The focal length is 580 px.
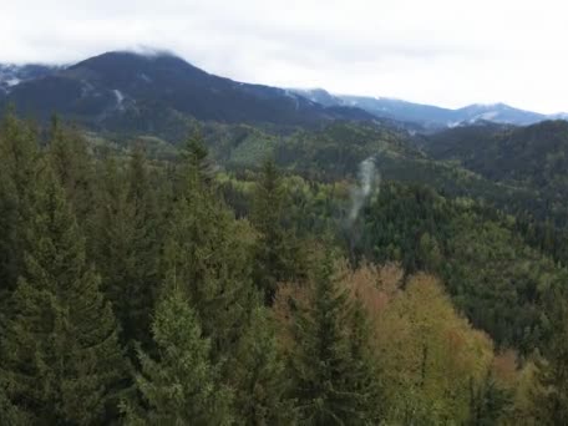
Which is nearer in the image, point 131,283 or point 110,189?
point 131,283

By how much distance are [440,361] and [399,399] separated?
19.8 meters

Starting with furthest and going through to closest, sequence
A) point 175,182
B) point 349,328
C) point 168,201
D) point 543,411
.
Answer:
point 175,182
point 168,201
point 543,411
point 349,328

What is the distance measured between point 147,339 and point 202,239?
10.2 m

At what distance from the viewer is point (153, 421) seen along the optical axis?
2062 centimetres

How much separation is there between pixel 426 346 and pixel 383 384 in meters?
20.7

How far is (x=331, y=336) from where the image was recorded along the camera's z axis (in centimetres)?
3013

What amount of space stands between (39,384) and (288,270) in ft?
74.0

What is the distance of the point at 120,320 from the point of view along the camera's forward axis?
33.8 meters

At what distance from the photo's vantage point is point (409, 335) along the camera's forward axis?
48695 mm

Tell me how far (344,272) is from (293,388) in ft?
34.9

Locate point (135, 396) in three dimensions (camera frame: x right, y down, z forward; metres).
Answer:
(-7.26, 8.96, 28.22)

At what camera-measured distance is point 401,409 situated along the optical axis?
2994 cm

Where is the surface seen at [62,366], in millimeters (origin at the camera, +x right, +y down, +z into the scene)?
(-9041, 6290, 23615)

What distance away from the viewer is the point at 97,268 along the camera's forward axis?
3465 cm

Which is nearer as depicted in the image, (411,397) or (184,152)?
(411,397)

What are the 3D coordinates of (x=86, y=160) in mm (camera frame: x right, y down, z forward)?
(-23096, -6186, 67595)

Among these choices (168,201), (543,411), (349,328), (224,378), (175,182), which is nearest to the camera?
(224,378)

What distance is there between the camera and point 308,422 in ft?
93.0

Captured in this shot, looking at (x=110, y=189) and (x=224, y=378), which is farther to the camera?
(x=110, y=189)

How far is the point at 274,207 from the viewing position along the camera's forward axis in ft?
141

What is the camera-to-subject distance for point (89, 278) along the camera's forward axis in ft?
83.0

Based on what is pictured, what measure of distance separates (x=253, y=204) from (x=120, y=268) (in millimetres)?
12111
